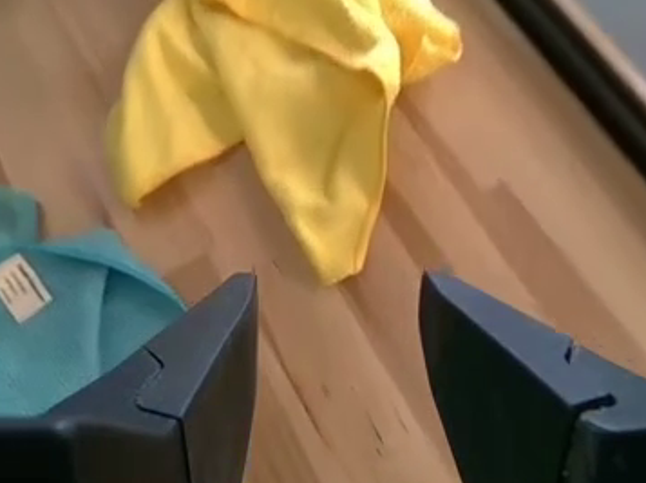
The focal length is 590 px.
How far from the tips of my gripper is the white tag near (17,284)? Tell me briefly. 246mm.
In the eye-in-hand camera, how far vertically is the yellow microfiber towel near (283,47) from the gripper's approach line? Tell me briefly. Move 16mm up.
Is the yellow microfiber towel near (283,47) left or right of the robot hand? Tell me briefly. My answer: left.
